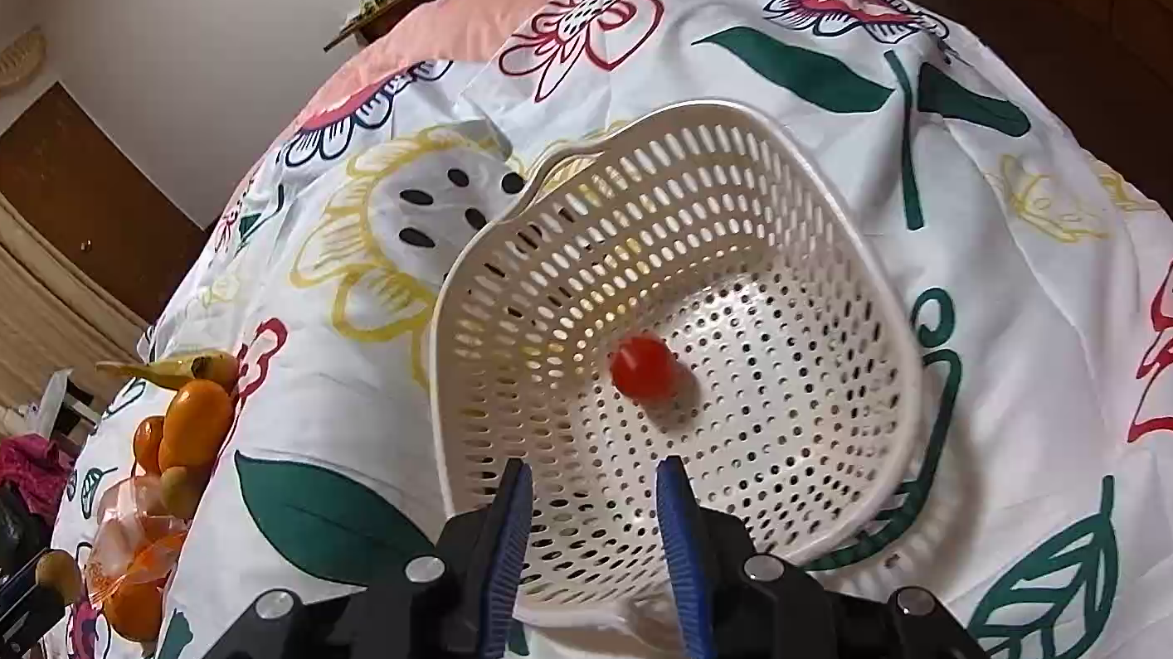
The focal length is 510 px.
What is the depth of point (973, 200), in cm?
18.7
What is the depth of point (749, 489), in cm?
18.7
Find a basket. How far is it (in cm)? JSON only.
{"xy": [697, 230], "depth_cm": 21.8}
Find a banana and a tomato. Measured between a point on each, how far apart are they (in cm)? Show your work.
Banana: at (217, 365), depth ≈ 22.0 cm
Tomato: at (641, 361), depth ≈ 20.9 cm
Difference in the image plane ≈ 22.1 cm
Depth difference = 22.0 − 20.9 = 1.1 cm
Straight-line distance = √(difference in the image plane² + depth difference²) = √(22.1² + 1.1²) = 22.1 cm
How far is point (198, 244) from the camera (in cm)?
310.8
